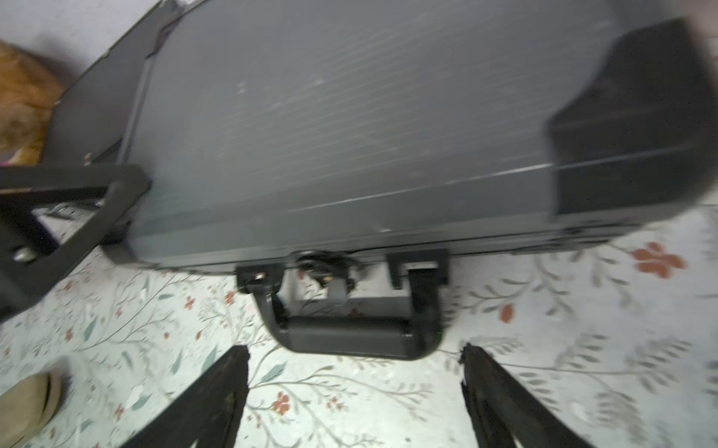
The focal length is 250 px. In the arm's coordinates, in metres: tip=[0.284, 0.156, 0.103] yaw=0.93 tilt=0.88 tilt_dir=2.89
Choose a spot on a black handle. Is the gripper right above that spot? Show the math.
Black handle: pixel (402, 338)
Where the gripper would land: (404, 343)
Gap right in the image ≈ -0.001 m
Gap up in the image ≈ 0.003 m
Image right, in the arm's axes = (cos(yaw), sin(yaw)) = (cos(0.93), sin(0.93)) = (0.598, 0.802)
Image up, in the arm's axes = (-sin(yaw), cos(yaw)) = (-0.802, 0.598)
Move = gap right × image right + gap up × image up = -0.001 × (0.598, 0.802) + 0.003 × (-0.802, 0.598) = (-0.003, 0.001) m
Target = tip + move = (0.284, 0.156) + (-0.003, 0.001) = (0.281, 0.157) m
Length of the move = √((-0.003)² + 0.001²) = 0.003 m
Lined up (within 0.02 m)? 0.003 < 0.02, so yes
